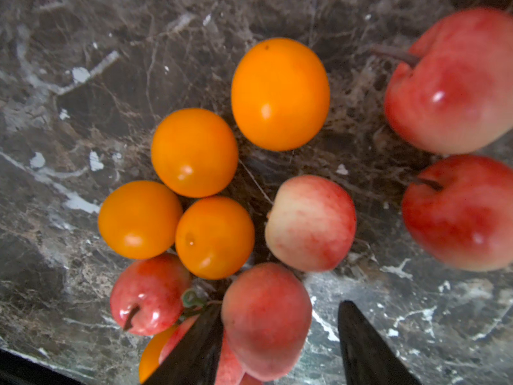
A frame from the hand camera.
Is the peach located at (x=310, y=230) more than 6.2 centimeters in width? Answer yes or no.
No.
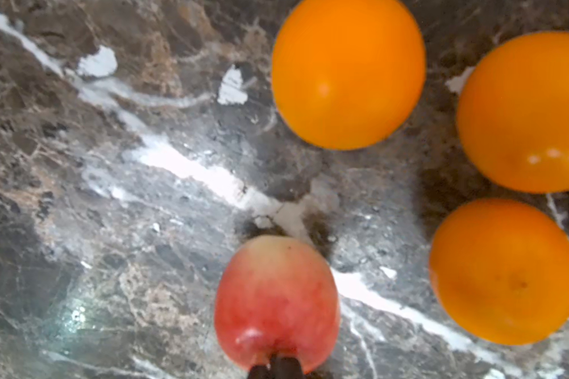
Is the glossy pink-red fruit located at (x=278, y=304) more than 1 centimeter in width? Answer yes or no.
Yes.
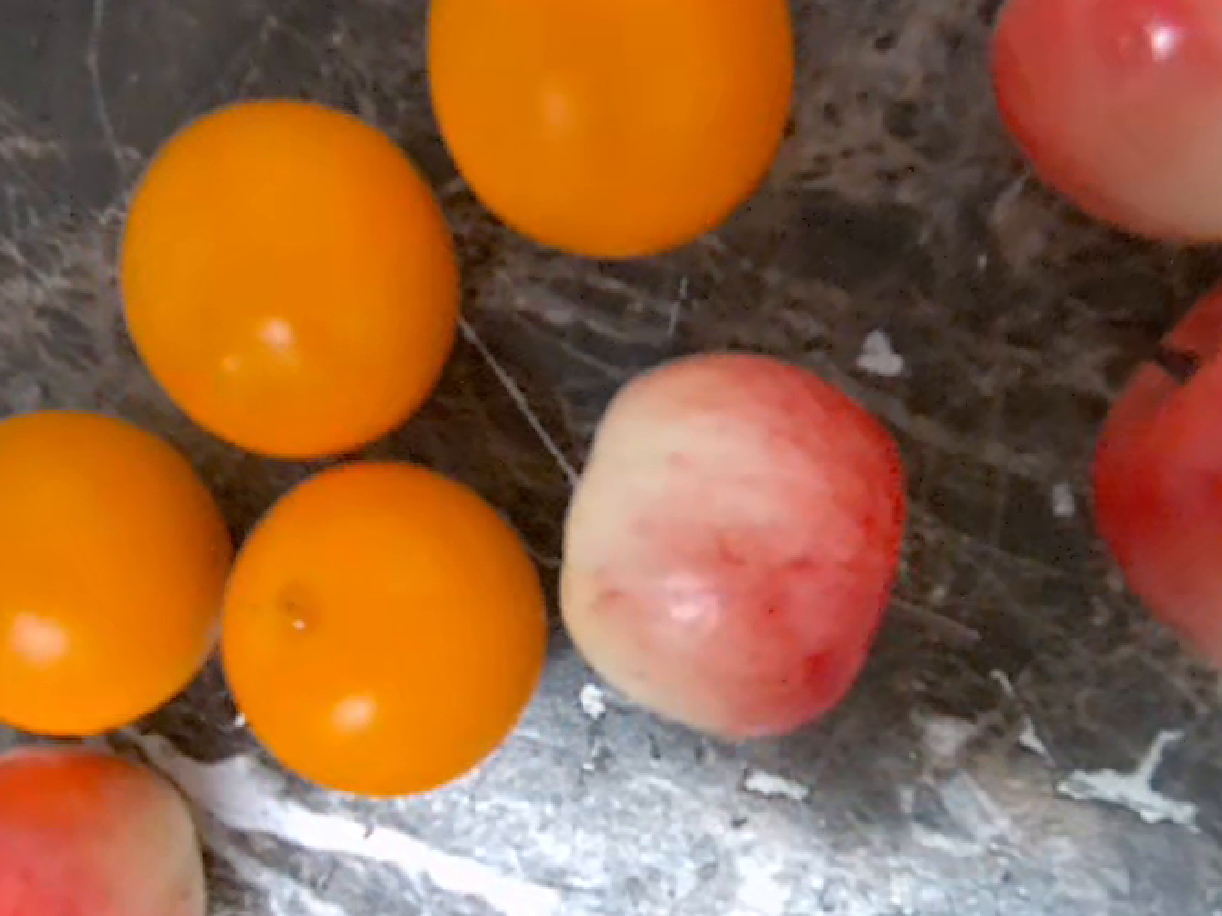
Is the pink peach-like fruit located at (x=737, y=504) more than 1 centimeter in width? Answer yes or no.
Yes.
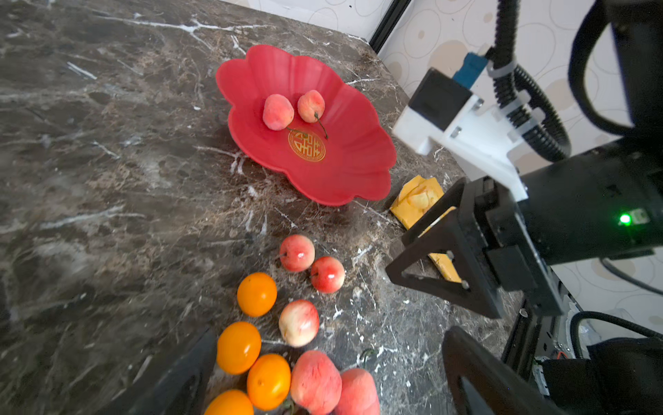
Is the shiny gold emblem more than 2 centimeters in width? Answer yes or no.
Yes.
